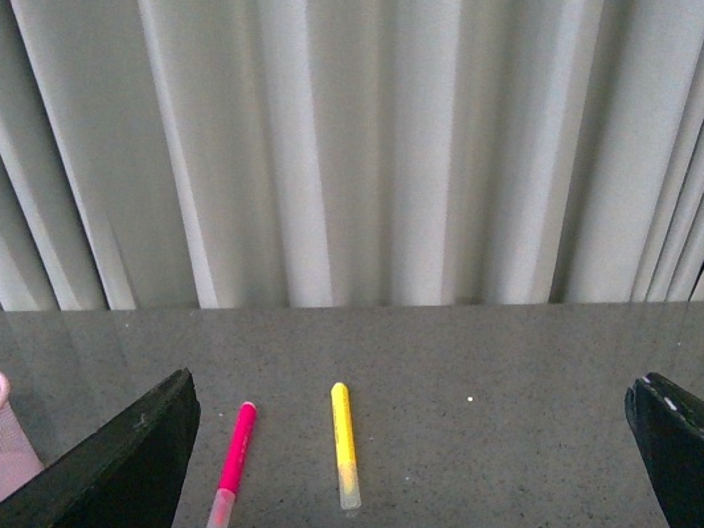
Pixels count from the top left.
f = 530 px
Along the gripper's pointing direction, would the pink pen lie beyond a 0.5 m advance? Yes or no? No.
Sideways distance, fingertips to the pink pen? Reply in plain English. 0.113 m to the left, roughly.
